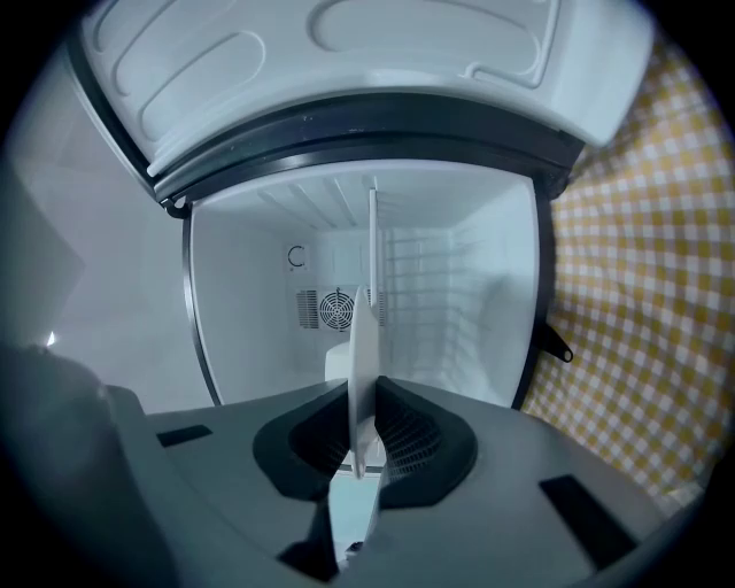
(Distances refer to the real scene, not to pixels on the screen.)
[INFO] Euclidean the point at column 292, row 383–the point at column 383, row 334: 25.6 centimeters
[INFO] the point at column 495, row 333 depth estimate: 20.6 centimeters
[INFO] the point at column 414, row 234 camera distance: 34.0 centimeters
[INFO] camera-to-point at column 275, row 360 distance: 34.3 centimeters
[INFO] relative depth the point at column 292, row 383 wrt the point at column 479, row 301: 13.5 centimeters
[INFO] the point at column 383, row 334 depth: 37.8 centimeters
